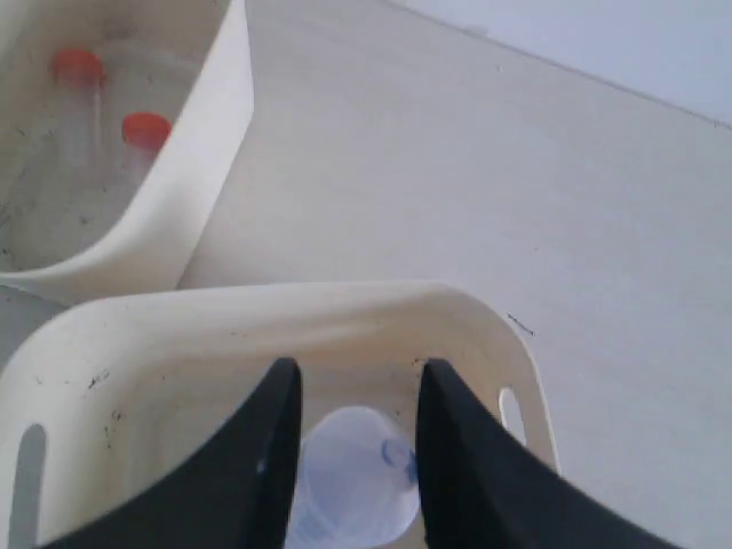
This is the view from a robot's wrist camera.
Find the distance between the spot at pixel [523, 392] and the camera. A rough figure will do. approx. 276 millimeters
Kindly provide the distance between the spot at pixel [555, 366] and the spot at pixel [493, 509]. A rough figure will do. approx. 356 millimeters
What's the range from the camera to the spot at pixel [493, 509]? A rough figure will do. approx. 67 millimeters
How far away does the spot at pixel [466, 392] sit from the point where this was shot? A rough figure will do. approx. 99 millimeters
